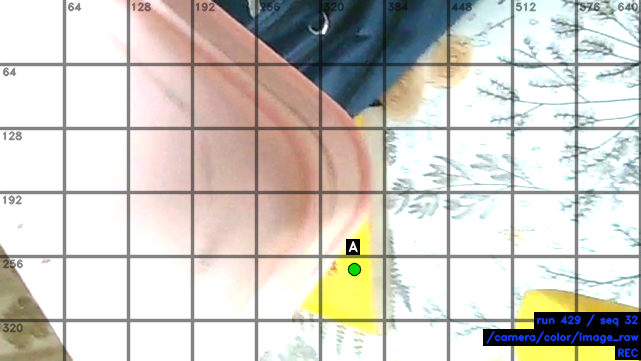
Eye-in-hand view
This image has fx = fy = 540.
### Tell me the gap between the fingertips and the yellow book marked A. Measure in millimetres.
269

